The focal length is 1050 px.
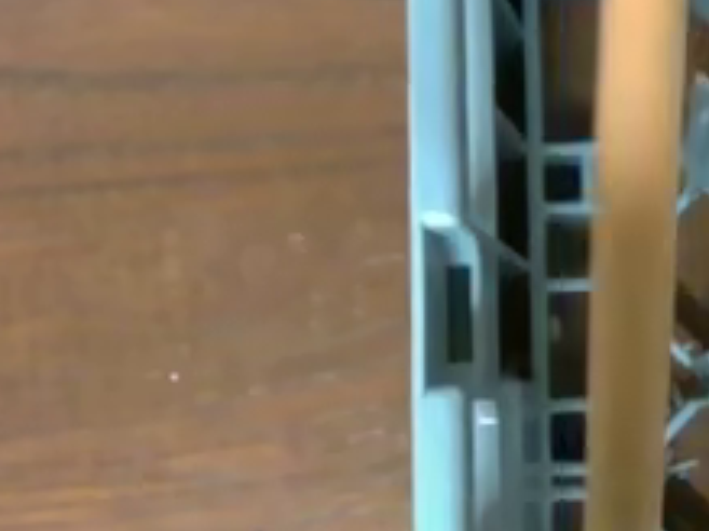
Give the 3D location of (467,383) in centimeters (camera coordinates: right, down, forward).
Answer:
(2.1, 2.2, 19.5)

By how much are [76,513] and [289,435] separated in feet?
0.206

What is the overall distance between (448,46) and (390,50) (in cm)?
11.2

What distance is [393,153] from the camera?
0.995ft

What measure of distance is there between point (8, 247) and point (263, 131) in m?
0.080

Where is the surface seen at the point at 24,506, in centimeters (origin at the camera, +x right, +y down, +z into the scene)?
(-8.8, 6.7, 31.9)

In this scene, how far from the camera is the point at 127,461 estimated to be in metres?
0.313

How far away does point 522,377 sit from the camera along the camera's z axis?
254 millimetres

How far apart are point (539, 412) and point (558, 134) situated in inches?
2.98

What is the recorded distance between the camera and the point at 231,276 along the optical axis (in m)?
0.311

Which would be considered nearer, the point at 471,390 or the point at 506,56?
the point at 471,390

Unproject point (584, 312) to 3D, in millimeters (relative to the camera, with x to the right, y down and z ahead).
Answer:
(61, 13, 273)

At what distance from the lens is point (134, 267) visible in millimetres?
320

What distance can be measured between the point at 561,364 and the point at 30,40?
18.5cm

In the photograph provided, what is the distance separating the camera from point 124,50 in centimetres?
32.9

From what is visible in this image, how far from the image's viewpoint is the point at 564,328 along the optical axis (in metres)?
0.274

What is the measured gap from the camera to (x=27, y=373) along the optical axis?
0.324 metres

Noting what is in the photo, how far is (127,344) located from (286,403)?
0.049 m

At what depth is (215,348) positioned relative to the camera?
31.0 cm
